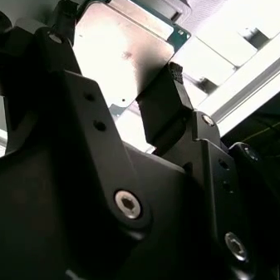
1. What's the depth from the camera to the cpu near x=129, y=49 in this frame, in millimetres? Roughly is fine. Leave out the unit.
144
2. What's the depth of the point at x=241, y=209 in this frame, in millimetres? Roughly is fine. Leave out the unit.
96
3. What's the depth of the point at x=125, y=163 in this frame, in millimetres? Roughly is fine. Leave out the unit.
79
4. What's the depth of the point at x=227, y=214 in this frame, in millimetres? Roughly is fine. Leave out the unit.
90
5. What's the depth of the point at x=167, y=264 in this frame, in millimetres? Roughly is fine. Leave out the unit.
75
